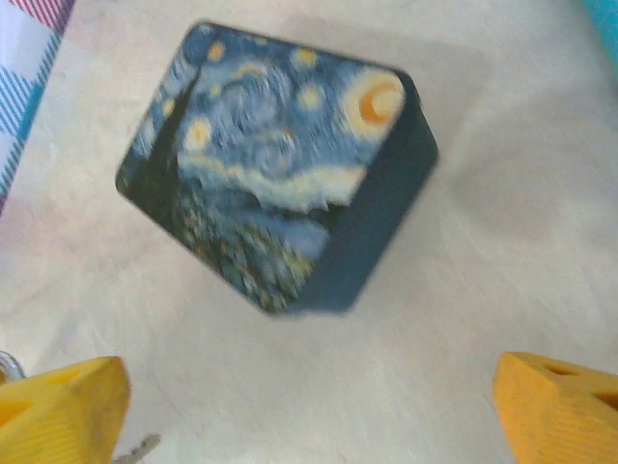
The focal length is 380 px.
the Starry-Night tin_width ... 125 millimeters
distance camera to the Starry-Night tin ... 192 millimeters
